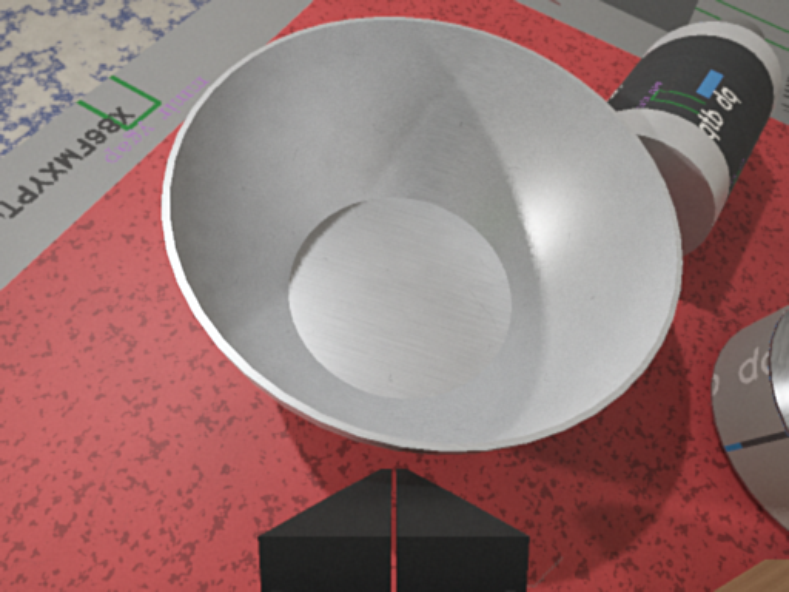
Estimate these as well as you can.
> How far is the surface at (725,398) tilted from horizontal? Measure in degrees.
about 90 degrees
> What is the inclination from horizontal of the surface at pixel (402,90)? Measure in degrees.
about 72 degrees
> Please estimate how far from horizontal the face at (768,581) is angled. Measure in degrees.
about 90 degrees
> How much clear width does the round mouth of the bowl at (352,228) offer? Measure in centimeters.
about 13.0 centimeters
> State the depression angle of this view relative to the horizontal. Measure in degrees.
about 62 degrees
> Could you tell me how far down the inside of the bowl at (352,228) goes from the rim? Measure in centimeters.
about 5.8 centimeters
